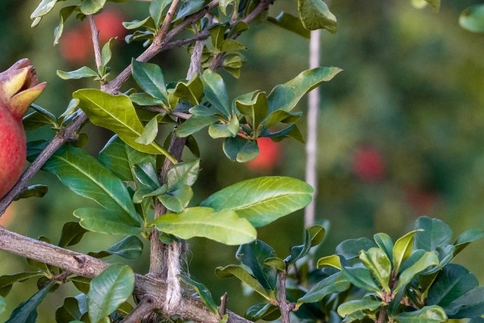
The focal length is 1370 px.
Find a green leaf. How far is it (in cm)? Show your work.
Position in the image: (262, 199)
Opposite edges: (201, 203), (313, 194)
Apparent size = sqrt((313 - 201)**2 + (203 - 194)**2) = 112 px
Physical size ~ 5.2 cm
Depth = focal length * physical size / apparent size = 1370 * 5.2 / 112 = 63.6 cm
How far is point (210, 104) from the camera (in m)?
0.675
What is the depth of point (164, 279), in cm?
66.4
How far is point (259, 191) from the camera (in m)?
0.649
